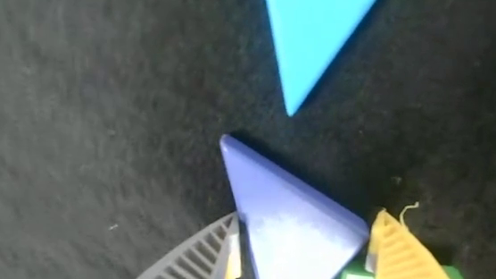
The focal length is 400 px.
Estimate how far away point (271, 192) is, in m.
0.109
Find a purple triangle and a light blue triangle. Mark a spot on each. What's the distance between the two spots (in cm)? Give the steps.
Purple triangle: pixel (293, 237), depth: about 10.9 cm
Light blue triangle: pixel (310, 13), depth: about 9.4 cm
Gap across the image: about 5.5 cm
Depth gap = 10.9 - 9.4 = 1.5 cm
Total distance = sqrt(gap across the image^2 + depth gap^2) = sqrt(5.5^2 + 1.5^2) = 5.7 cm
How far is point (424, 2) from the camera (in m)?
0.095
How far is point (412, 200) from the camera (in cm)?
11.5
